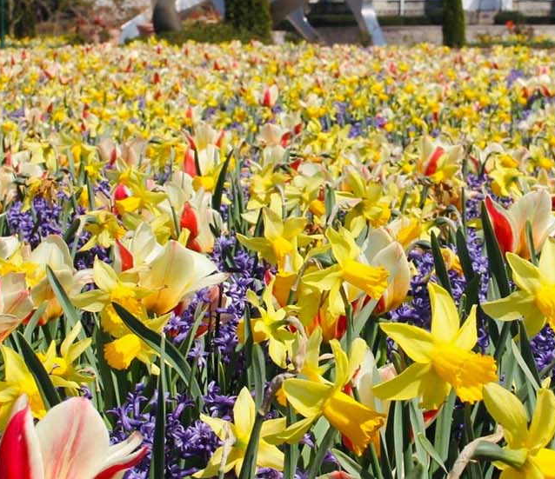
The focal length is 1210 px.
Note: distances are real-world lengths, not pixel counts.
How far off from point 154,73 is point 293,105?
2.18 meters

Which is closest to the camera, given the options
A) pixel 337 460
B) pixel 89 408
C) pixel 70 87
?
pixel 89 408

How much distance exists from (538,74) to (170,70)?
269cm

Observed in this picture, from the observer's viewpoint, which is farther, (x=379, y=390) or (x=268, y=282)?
(x=268, y=282)

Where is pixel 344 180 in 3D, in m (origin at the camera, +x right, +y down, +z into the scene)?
(0.13, -0.11, 2.33)

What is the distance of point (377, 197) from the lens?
82.3 inches

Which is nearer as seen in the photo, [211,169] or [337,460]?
[337,460]

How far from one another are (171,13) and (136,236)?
24.1 meters

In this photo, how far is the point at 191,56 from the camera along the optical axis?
36.5ft

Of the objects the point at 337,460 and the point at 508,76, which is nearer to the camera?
the point at 337,460

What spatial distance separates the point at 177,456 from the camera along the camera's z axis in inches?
55.6

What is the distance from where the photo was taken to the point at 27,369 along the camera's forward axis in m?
1.22

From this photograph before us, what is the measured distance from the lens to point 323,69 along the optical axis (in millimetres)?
8231

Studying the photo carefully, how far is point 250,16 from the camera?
70.5ft

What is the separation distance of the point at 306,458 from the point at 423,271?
804 mm

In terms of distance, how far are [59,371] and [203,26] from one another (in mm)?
20427

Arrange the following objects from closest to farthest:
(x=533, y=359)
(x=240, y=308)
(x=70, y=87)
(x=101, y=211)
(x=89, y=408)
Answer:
(x=89, y=408)
(x=533, y=359)
(x=240, y=308)
(x=101, y=211)
(x=70, y=87)

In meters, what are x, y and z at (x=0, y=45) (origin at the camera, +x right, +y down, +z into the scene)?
(-5.64, -3.97, 25.10)

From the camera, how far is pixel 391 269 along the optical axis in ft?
4.80

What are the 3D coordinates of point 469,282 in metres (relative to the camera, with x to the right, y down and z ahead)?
(0.28, 0.06, 1.73)

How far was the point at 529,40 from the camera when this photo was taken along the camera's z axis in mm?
24663

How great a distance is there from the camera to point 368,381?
112cm

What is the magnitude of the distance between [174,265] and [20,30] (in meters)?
39.5
